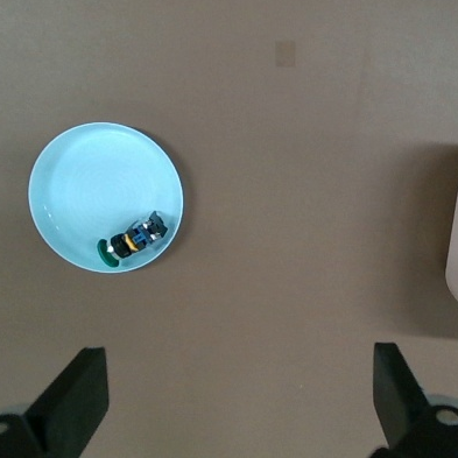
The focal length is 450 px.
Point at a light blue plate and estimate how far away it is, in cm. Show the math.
Position in the image: (100, 177)
Opposite edges: (29, 197), (182, 197)
Size in the image = 182 − 29 = 153 px
Real size ≈ 18.5 cm
Distance from the camera = focal length × real size / size in the image = 450 × 18.5 / 153 = 54.4 cm
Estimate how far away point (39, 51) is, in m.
0.53
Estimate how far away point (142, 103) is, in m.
0.54
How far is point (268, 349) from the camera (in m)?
0.60
